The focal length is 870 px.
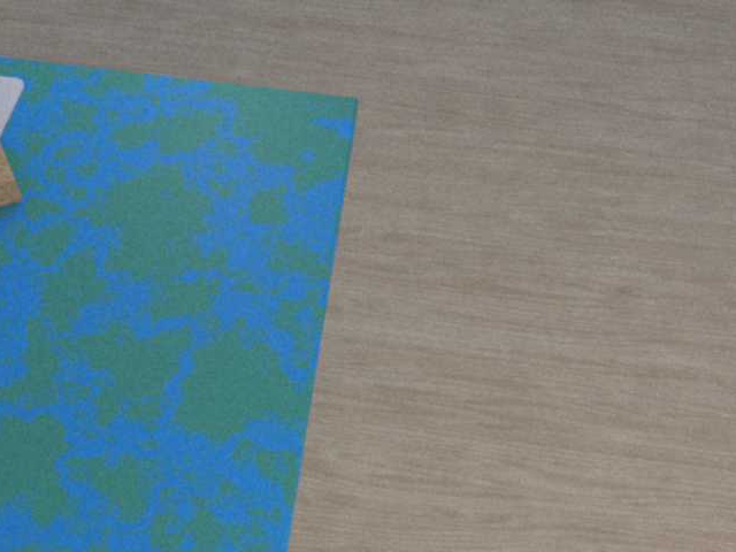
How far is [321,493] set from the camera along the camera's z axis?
1412 mm

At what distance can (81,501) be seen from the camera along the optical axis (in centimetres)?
53.9

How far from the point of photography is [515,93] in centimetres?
204.7

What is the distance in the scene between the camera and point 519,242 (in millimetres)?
1769

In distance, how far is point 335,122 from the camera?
763mm

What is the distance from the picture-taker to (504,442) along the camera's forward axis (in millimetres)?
1492

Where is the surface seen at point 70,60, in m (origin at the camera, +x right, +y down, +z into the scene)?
(-0.693, -0.502, 2.015)

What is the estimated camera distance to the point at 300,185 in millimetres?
715

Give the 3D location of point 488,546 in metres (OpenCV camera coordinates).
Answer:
(0.190, 0.428, 1.378)

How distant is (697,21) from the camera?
89.31 inches

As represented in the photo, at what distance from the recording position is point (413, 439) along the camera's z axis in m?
1.482

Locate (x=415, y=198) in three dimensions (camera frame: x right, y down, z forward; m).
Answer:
(0.100, -0.163, 1.823)
